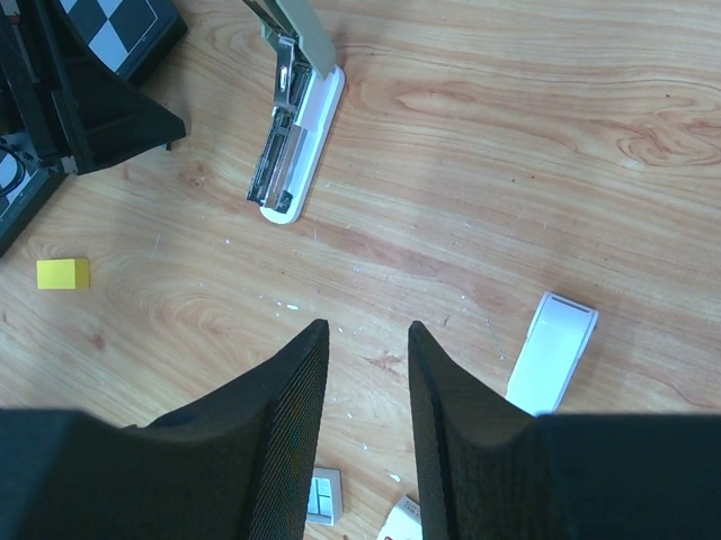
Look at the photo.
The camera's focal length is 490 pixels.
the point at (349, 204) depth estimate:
304 millimeters
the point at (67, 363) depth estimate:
435 millimeters
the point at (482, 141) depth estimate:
265 millimeters
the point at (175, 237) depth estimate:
372 millimeters
